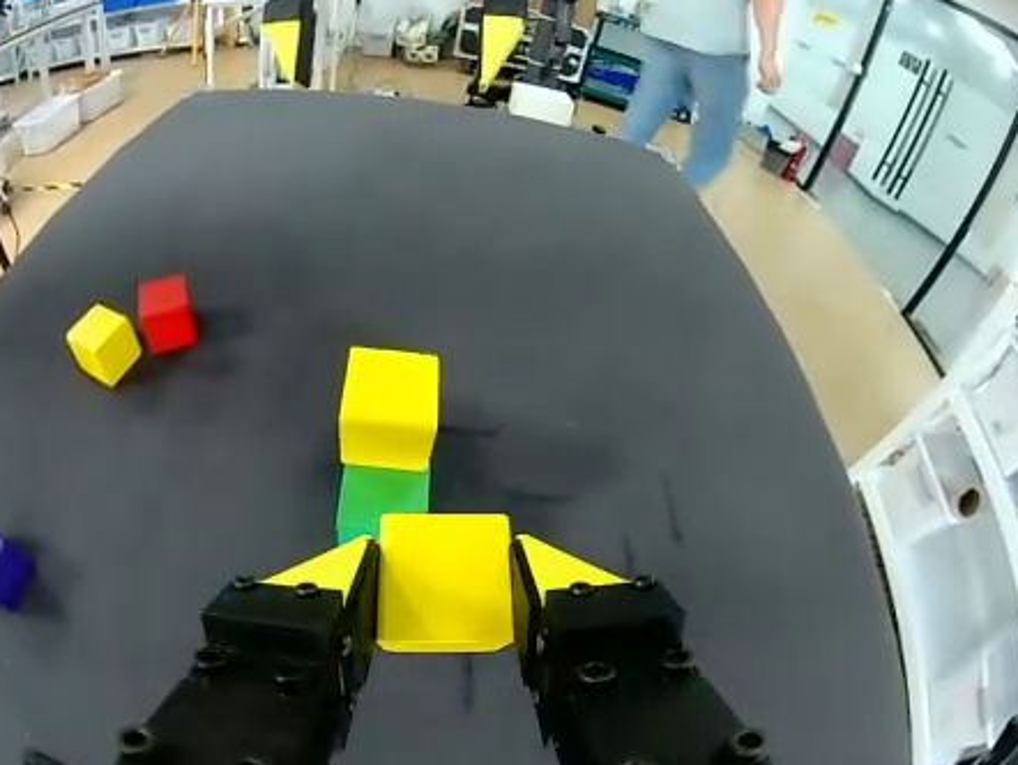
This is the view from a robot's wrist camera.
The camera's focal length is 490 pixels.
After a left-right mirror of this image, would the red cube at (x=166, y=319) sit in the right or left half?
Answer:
right
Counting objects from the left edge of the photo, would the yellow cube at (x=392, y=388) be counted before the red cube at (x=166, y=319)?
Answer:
no
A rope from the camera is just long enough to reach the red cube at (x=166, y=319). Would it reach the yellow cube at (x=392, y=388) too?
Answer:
yes
